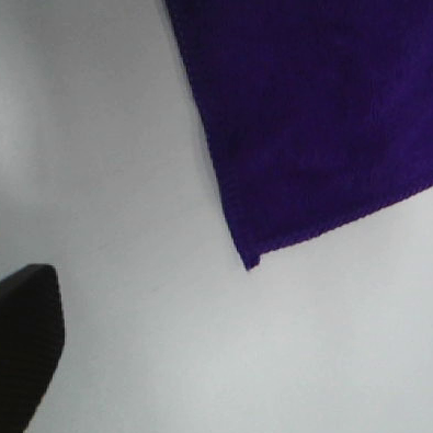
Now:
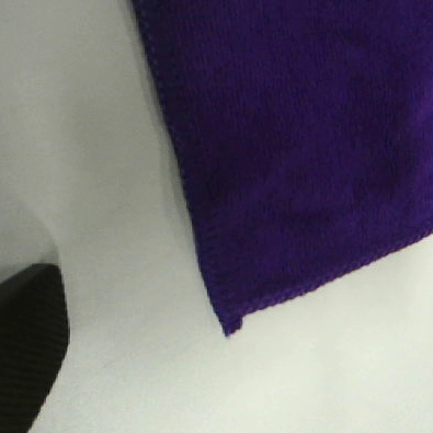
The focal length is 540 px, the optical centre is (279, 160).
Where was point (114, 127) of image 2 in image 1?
[155, 101]
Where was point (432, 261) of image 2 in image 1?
[422, 215]
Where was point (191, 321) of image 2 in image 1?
[218, 257]
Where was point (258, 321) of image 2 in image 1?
[271, 263]
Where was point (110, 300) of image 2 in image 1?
[155, 237]
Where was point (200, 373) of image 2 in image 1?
[226, 300]
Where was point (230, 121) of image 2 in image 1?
[244, 96]
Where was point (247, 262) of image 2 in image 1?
[261, 210]
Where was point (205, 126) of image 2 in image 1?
[224, 100]
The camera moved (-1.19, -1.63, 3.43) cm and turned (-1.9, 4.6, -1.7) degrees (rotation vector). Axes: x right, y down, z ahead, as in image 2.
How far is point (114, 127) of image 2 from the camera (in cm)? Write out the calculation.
Same point in image 1: (155, 101)
Lens distortion: small
Corrected for the turn = (155, 101) rotated by (1.9, -4.6, 1.7) degrees = (110, 77)
Parallax in y = 77 − 127 = -50 px
Pixels from centre = 77 − 160 = -83 px
Depth = (focal length × move down − pixels from centre × move ahead) / parallax = (540 × (-1.63) − (-83) × 3.43) / (-50) = (-880.2 − (-284.69)) / (-50) = -595.51 / (-50) = 11.9 cm
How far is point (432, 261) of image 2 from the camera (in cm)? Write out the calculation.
Same point in image 1: (422, 215)
Lens distortion: small
Corrected for the turn = (422, 215) rotated by (1.9, -4.6, 1.7) degrees = (375, 200)
Parallax in y = 200 − 261 = -61 px
Pixels from centre = 200 − 160 = 40 px
Depth = (focal length × move down − pixels from centre × move ahead) / parallax = (540 × (-1.63) − 40 × 3.43) / (-61) = (-880.2 − 137.2) / (-61) = -1017.4 / (-61) = 16.7 cm
